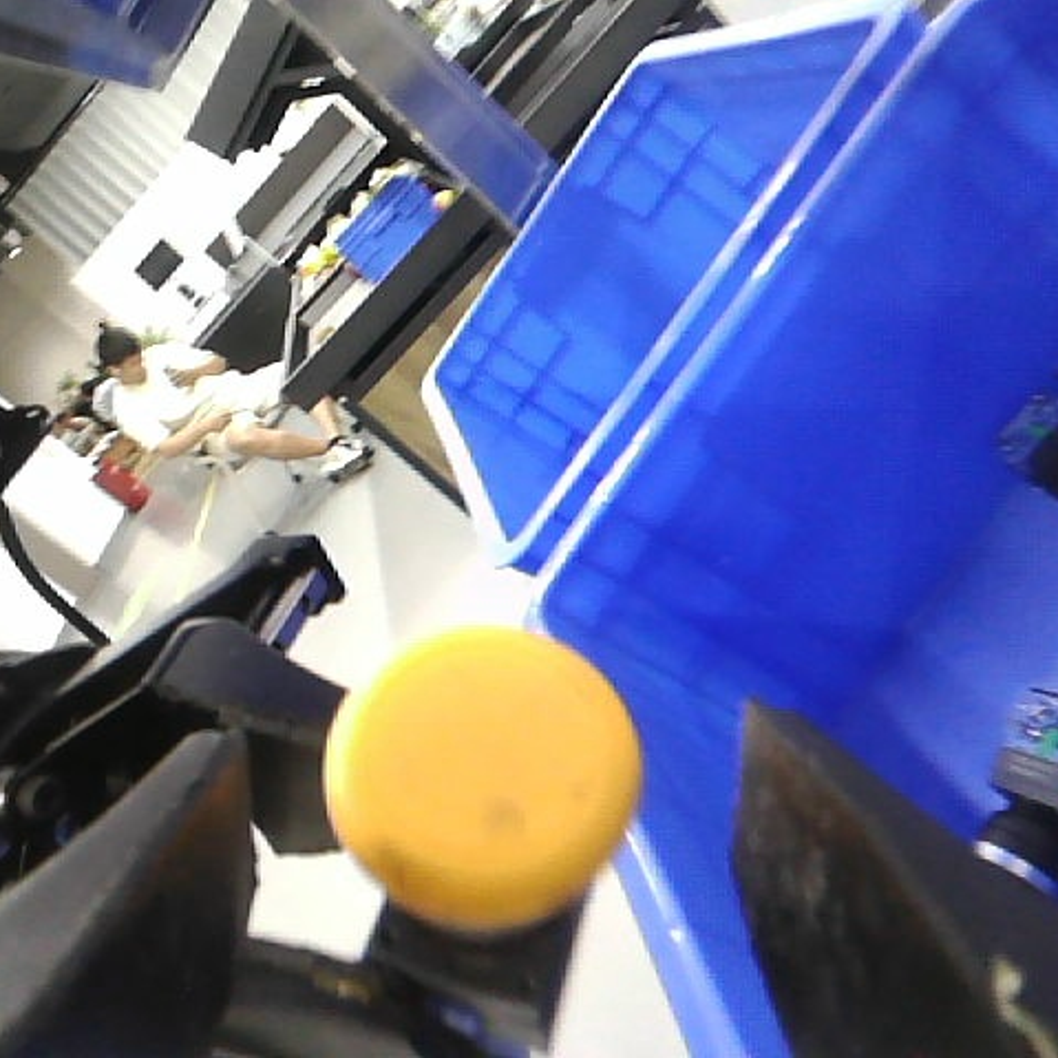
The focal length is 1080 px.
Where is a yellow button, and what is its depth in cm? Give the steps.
Pixel: (484, 771)
Endpoints: (374, 874), (599, 675)
Size in pixels = sqrt((599 - 374)**2 + (874 - 675)**2) = 300 px
Physical size ~ 3.7 cm
Depth = focal length * physical size / size in pixels = 1080 * 3.7 / 300 = 13.3 cm
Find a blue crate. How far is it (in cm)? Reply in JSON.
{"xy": [813, 540], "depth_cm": 48.8}
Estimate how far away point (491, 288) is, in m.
0.879
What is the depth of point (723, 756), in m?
0.466
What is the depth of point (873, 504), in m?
0.486
